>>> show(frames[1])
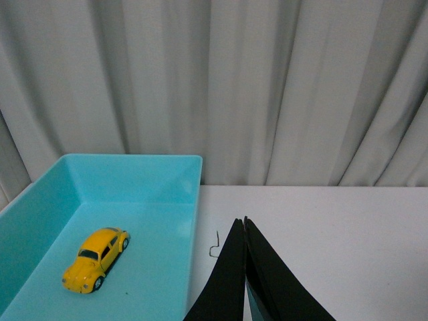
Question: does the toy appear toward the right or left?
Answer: left

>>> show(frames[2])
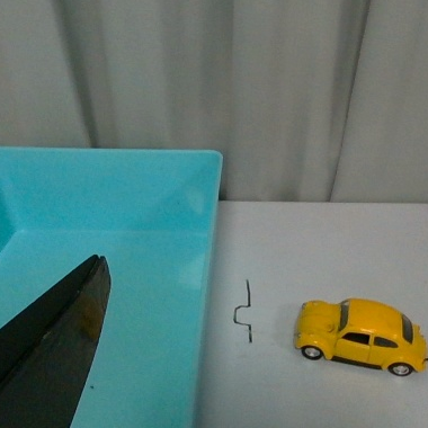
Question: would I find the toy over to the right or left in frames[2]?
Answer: right

